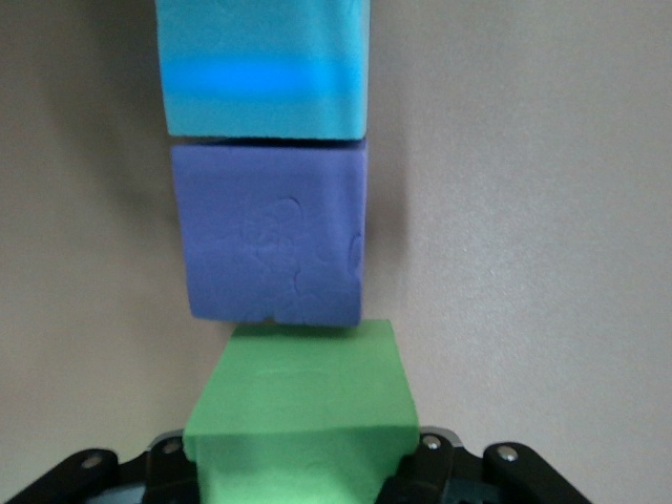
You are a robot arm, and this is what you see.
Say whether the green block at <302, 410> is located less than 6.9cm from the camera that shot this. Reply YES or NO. NO.
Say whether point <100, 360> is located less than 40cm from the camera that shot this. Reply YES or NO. YES.
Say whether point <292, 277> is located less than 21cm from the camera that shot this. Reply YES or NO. YES.
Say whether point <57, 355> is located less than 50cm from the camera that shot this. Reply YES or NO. YES.
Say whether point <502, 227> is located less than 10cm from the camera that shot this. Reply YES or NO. NO.
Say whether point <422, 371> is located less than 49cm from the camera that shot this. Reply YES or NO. YES.
